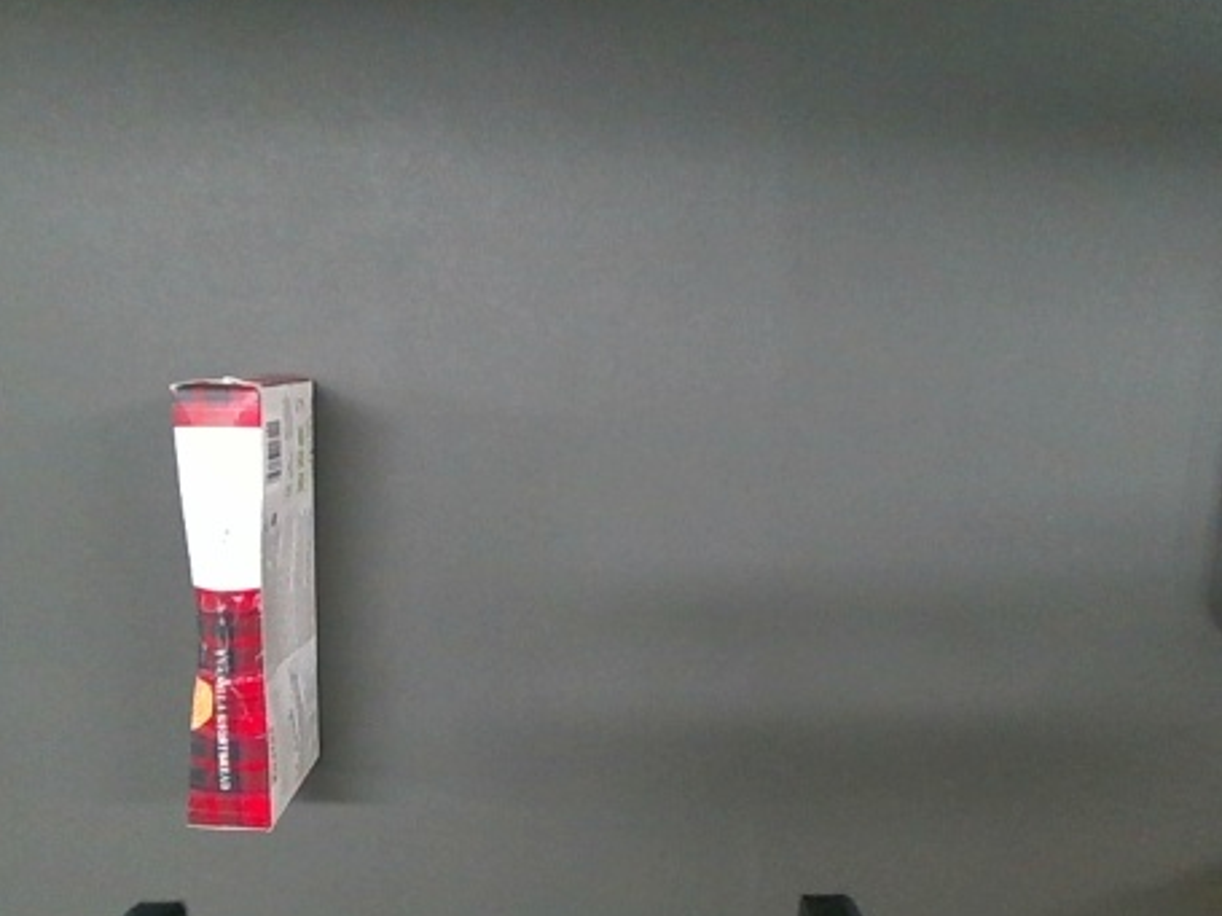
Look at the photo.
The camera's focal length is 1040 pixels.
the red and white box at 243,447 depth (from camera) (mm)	430
